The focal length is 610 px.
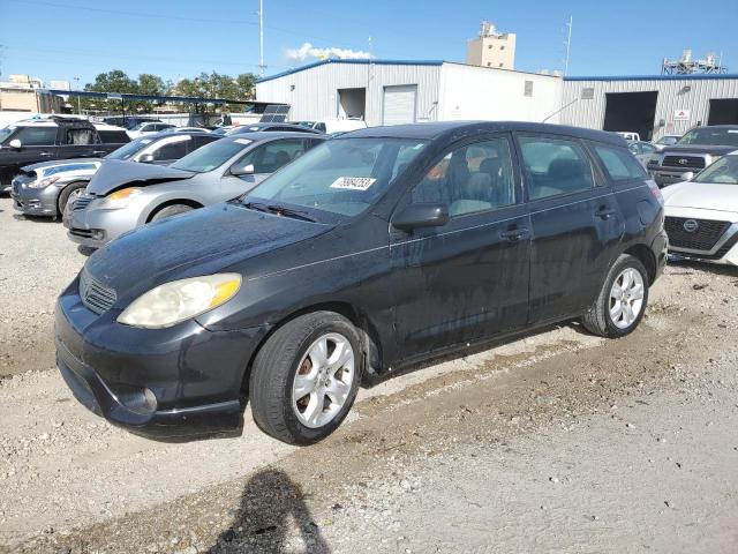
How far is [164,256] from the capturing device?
10.9 ft

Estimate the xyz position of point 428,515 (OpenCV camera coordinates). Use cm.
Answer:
(27, 108, 277)

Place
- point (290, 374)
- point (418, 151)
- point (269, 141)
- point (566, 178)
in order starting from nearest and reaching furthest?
point (290, 374) < point (418, 151) < point (566, 178) < point (269, 141)

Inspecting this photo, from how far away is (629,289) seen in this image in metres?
5.11

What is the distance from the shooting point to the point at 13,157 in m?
12.5

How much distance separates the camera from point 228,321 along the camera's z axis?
292 cm

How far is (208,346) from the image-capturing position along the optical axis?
9.46 ft

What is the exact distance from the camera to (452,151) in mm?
3936

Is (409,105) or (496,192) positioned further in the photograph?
(409,105)

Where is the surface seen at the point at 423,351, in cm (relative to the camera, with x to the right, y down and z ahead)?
(34, 46, 374)

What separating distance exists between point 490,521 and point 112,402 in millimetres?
1876

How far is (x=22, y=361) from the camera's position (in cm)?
441

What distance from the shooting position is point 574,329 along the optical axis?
5.42 meters

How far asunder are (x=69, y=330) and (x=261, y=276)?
1086mm

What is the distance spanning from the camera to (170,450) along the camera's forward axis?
3.28 m

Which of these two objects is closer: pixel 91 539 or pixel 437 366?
pixel 91 539

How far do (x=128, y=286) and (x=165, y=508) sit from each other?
111 cm

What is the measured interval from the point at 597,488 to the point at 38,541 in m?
2.55

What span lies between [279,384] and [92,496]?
39.3 inches

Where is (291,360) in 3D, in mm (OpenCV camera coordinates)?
(-393, 422, 3074)

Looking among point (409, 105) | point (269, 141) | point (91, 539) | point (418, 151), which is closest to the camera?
point (91, 539)

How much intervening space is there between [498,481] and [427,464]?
37 centimetres

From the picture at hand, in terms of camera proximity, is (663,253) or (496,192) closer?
(496,192)
